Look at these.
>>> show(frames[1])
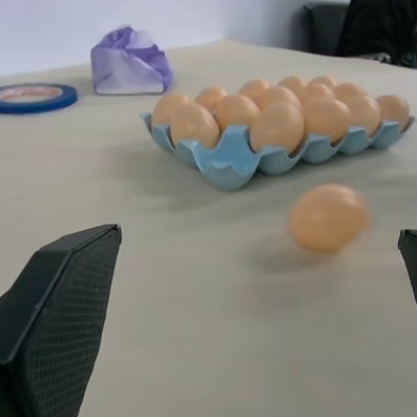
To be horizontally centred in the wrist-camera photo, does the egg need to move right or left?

left

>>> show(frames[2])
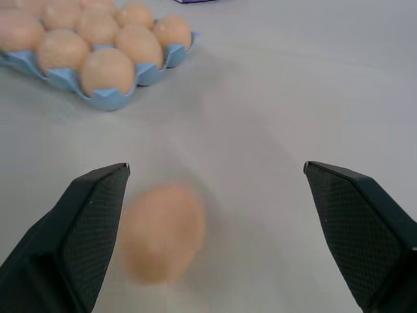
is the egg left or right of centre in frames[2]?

left

